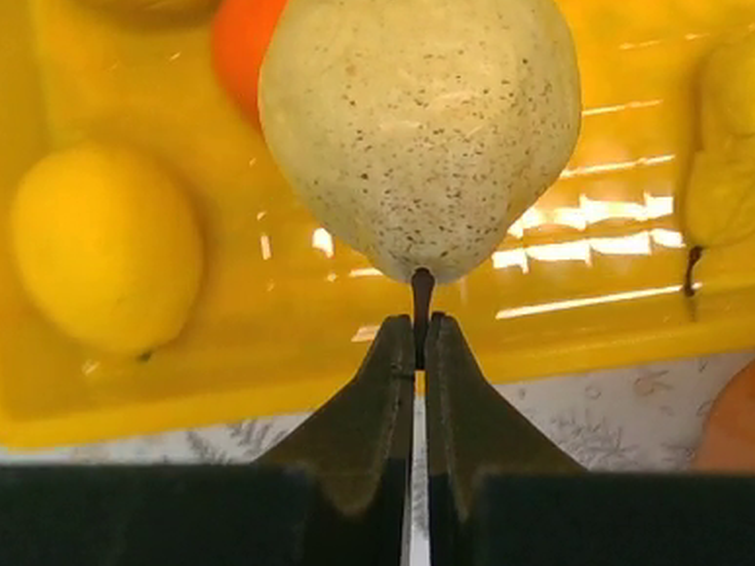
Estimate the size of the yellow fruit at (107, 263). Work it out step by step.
True size ~ 7.8 cm
Endpoints: (107, 143), (107, 352)
Apparent size = 352 - 143 = 209 px
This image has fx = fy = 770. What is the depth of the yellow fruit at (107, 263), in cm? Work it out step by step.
Distance = focal length * true size / apparent size = 770 * 7.8 / 209 = 28.7 cm
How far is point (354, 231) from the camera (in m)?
0.15
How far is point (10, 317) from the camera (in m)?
0.28
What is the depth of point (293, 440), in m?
0.09
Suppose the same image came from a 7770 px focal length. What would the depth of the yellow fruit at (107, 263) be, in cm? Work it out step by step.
Distance = focal length * true size / apparent size = 7770 * 7.8 / 209 = 290.0 cm
